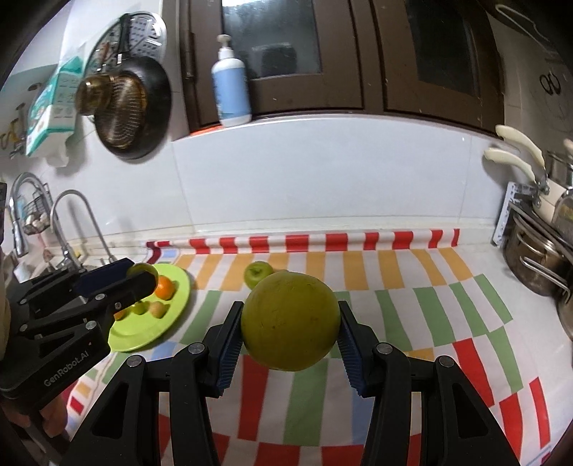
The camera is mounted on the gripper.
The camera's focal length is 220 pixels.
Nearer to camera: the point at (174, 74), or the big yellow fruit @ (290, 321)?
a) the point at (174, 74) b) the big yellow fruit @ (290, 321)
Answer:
b
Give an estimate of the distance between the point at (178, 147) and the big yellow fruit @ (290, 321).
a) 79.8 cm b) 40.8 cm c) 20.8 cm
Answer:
b
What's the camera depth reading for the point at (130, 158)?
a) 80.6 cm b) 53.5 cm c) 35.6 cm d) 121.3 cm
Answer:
c
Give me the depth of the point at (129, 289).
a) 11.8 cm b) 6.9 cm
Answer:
a
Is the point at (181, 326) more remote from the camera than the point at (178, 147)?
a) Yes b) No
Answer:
b
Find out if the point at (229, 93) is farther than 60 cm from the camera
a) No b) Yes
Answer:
a
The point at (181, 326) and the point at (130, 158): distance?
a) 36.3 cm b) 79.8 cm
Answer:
a
